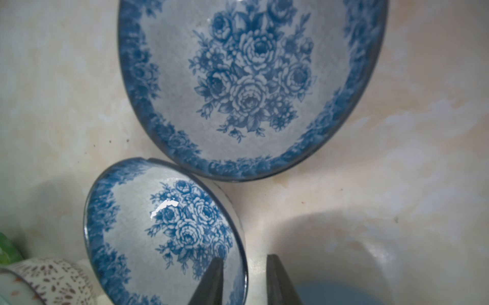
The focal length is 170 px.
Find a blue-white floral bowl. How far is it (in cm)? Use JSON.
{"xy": [247, 76], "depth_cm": 12.3}
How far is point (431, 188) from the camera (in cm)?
10.9
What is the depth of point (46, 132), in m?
0.210
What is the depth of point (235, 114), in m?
0.125
